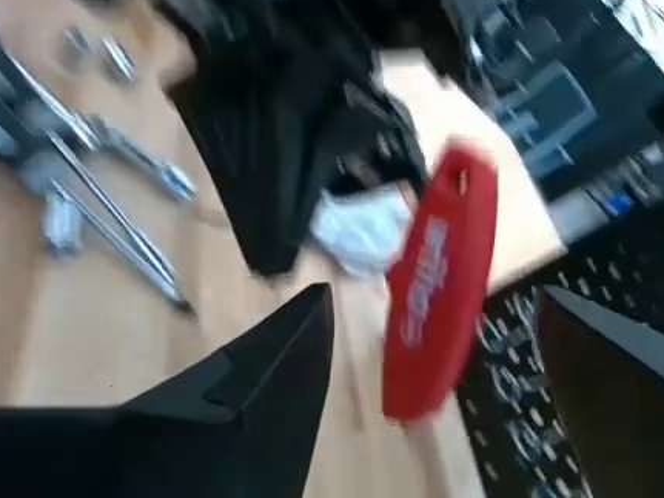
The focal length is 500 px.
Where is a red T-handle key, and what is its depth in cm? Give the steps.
Pixel: (439, 272)
Edge pixels: (411, 419), (462, 142)
Size in the image = √((462 - 411)² + (419 - 142)²) = 282 px
Physical size ≈ 7.6 cm
Depth = focal length × physical size / size in the image = 500 × 7.6 / 282 = 13.5 cm
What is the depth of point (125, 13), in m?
0.383
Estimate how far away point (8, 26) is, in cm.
29.3
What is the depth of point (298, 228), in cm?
16.0
